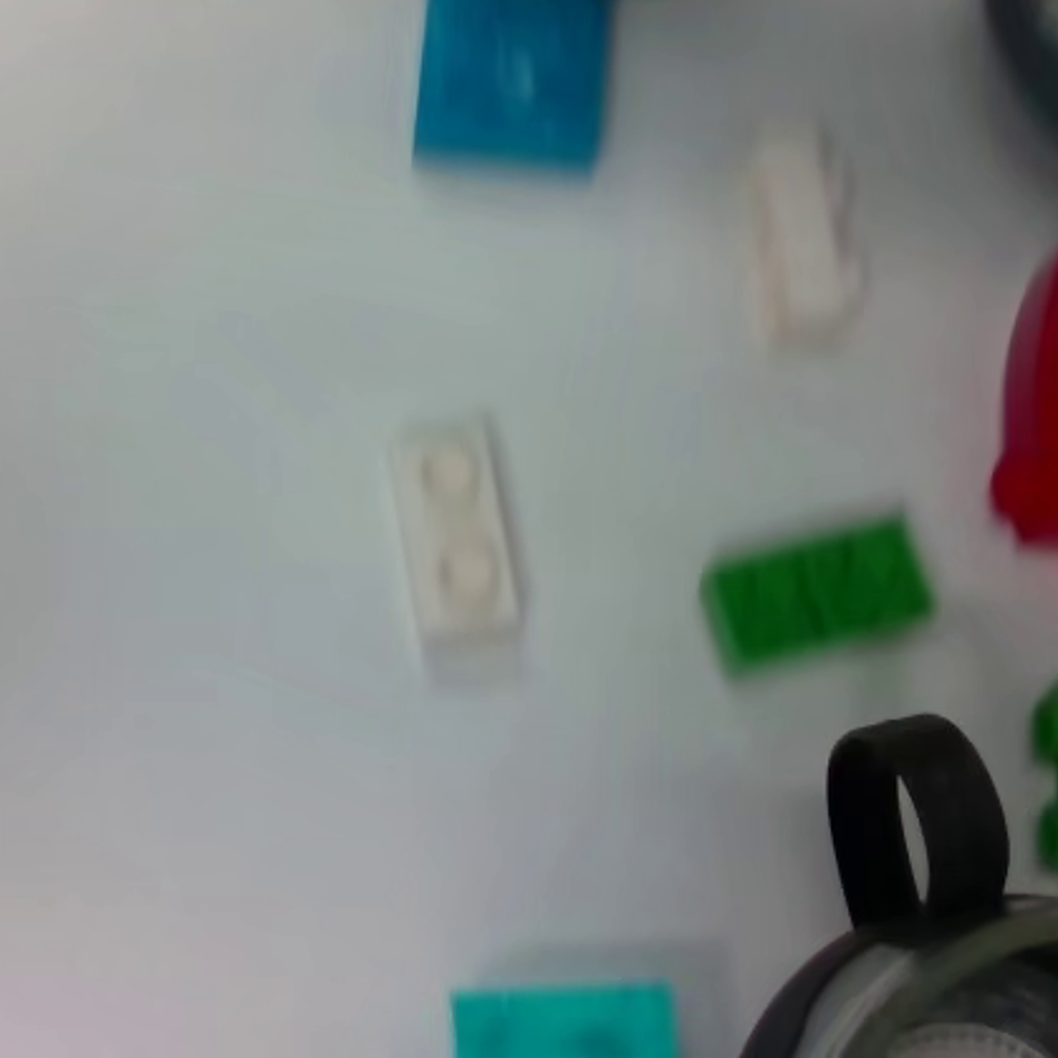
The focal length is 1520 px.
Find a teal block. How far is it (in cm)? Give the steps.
Position in the image: (544, 1021)
Edges: (453, 1021), (672, 1021)
Span in the image = 672 - 453 = 219 px
True span ≈ 3.2 cm
Depth = focal length * true span / span in the image = 1520 * 3.2 / 219 = 22.2 cm
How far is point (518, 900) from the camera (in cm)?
23.3
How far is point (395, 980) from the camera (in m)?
0.23
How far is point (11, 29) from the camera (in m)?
0.27
